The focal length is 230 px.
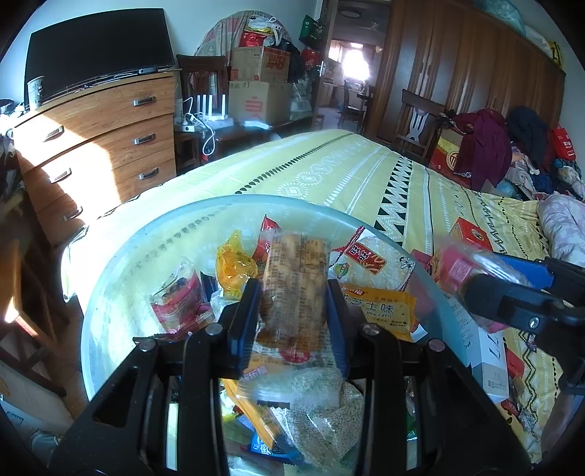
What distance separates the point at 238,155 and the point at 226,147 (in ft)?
2.208

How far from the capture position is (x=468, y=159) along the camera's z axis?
1.179m

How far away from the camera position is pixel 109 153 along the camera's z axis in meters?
0.671

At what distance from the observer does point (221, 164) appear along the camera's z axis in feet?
1.934

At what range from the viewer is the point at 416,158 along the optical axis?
5.298 feet

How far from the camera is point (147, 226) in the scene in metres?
0.197

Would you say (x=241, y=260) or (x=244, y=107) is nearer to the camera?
(x=241, y=260)

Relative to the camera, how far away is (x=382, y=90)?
1.616m

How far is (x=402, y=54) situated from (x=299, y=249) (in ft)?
7.315

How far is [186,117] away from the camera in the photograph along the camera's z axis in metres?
1.078

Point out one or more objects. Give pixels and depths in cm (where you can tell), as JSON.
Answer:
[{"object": "white box", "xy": [490, 363]}, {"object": "yellow patterned bedspread", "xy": [347, 172], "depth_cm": 70.9}, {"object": "clear glass bowl", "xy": [146, 234]}, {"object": "wooden dresser", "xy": [110, 139], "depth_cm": 64.4}, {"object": "long brown snack packet", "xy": [296, 264], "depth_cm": 11.7}]

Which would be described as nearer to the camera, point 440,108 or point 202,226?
point 202,226

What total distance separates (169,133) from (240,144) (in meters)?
0.509

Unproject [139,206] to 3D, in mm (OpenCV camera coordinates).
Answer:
(-312, -55, 390)

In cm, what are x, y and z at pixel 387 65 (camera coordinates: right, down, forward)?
(88.4, -150.7, 146.7)

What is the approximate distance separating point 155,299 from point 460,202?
1.099 metres

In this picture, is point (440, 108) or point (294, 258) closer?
point (294, 258)

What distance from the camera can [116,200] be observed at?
0.803m
